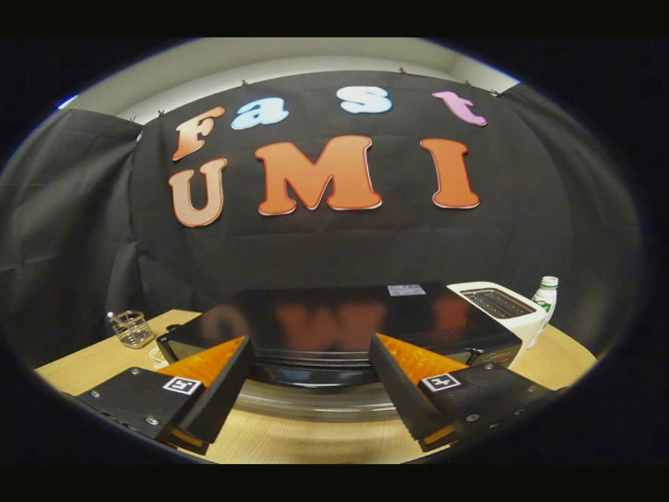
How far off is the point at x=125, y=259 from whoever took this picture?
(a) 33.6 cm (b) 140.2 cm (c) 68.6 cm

c

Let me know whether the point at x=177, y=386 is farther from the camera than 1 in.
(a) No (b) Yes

b

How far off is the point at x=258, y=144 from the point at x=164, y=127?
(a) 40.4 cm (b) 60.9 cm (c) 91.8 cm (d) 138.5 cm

b

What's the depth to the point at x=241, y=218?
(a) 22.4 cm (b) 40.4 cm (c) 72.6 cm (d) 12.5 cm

c

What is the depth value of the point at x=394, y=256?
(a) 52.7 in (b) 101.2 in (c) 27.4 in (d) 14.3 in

c

